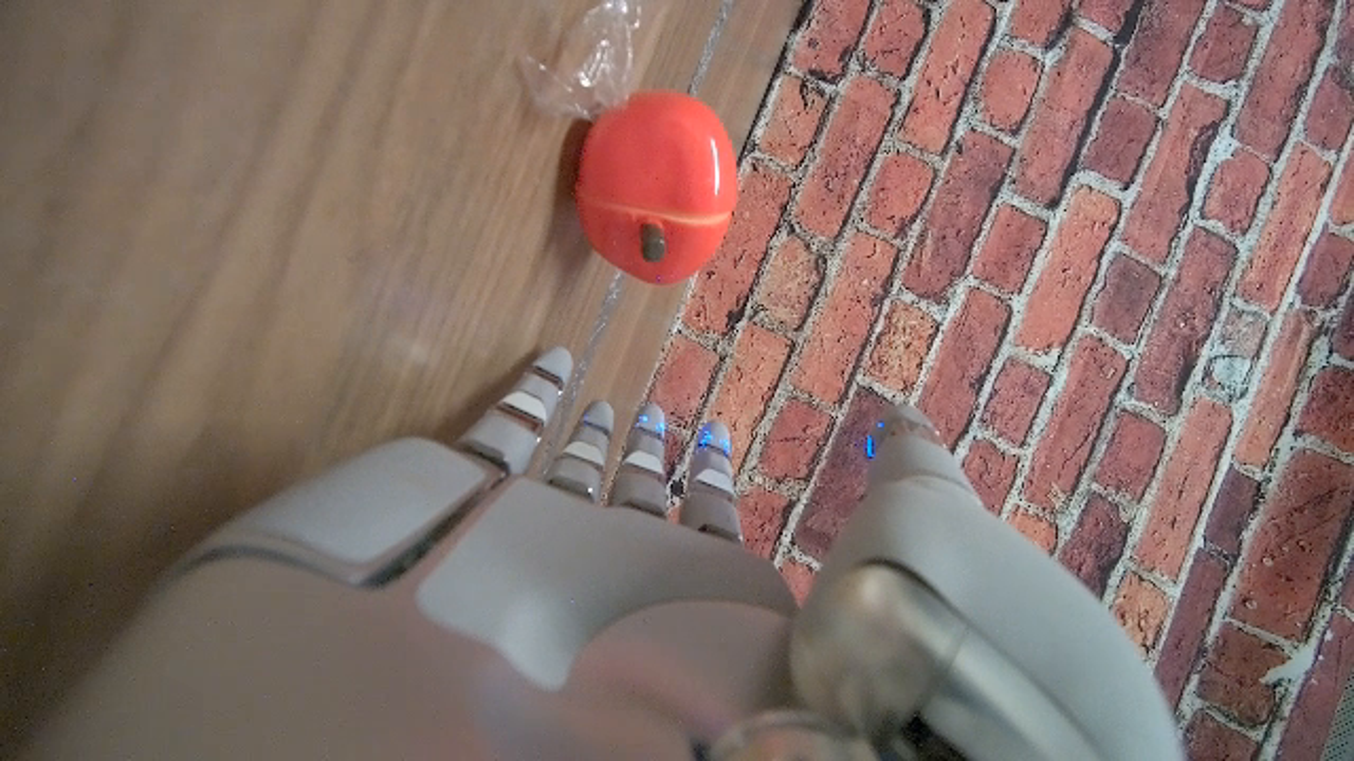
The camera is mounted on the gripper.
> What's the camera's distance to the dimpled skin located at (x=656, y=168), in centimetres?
About 14.8 centimetres.
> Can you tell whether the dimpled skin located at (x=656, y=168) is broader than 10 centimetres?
no
